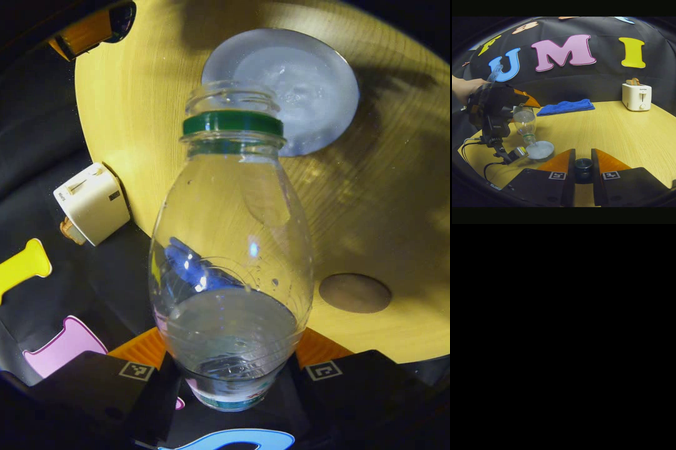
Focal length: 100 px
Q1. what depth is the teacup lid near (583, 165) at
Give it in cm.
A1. About 9.7 centimetres.

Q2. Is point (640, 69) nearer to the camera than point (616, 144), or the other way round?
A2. Point (616, 144).

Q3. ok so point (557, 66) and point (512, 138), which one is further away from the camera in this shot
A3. Point (557, 66).

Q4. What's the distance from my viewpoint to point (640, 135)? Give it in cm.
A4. About 26.1 centimetres.

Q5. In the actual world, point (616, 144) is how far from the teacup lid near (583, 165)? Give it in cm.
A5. About 21.8 centimetres.

